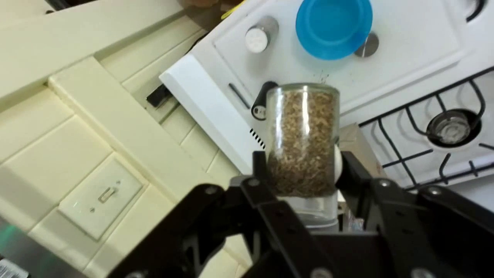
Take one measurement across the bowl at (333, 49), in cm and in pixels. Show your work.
Actual size ≈ 12.2 cm
Opposite edges: (295, 30), (370, 30)
Apparent size = 370 - 295 = 75 px
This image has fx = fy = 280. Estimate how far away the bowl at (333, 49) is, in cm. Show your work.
Distance from the camera = focal length × actual size / apparent size = 280 × 12.2 / 75 = 45.5 cm
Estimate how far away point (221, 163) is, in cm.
67.7
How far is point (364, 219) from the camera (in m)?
0.132
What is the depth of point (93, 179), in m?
0.437
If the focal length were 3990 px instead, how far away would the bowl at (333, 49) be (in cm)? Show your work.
Distance from the camera = focal length × actual size / apparent size = 3990 × 12.2 / 75 = 649.0 cm
